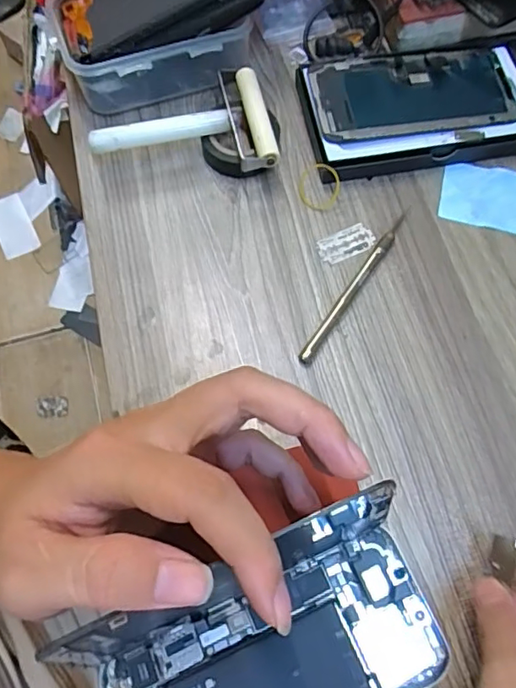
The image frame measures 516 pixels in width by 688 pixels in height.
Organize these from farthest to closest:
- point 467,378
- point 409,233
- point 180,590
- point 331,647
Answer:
point 409,233 → point 467,378 → point 331,647 → point 180,590

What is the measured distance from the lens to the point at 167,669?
0.246 metres

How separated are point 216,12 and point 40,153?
808mm

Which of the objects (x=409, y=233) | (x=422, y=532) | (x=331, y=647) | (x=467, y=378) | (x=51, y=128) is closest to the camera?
(x=331, y=647)

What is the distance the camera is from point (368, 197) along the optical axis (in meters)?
0.390

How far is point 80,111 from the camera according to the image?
0.423 metres

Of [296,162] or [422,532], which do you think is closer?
[422,532]

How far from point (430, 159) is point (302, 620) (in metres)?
0.312

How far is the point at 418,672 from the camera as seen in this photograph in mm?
240

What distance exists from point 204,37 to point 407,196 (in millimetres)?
180

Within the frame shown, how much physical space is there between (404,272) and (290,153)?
12.3 cm

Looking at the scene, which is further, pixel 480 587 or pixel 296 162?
pixel 296 162

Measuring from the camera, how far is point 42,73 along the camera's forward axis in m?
1.011

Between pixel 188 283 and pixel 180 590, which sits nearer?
pixel 180 590

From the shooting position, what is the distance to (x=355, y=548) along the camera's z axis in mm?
259

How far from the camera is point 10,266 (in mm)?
1212

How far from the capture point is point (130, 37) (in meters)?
0.374

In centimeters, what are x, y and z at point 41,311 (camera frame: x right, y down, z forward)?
(-45.6, -7.1, 117.2)

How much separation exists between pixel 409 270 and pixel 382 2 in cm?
22.5

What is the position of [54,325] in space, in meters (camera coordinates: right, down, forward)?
(-0.422, -0.039, 1.152)

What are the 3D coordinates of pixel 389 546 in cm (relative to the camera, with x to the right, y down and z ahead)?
(6.3, 9.7, 26.0)

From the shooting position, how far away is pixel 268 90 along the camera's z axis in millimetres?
419

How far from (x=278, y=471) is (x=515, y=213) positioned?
0.864 ft
